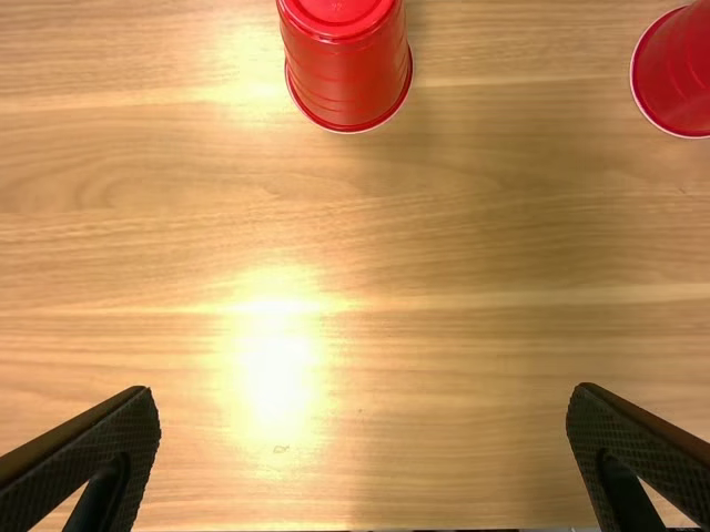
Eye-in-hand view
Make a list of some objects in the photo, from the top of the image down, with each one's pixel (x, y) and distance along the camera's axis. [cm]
red plastic cup: [348, 64]; 23.6 cm
red plastic cup: [670, 64]; 28.5 cm

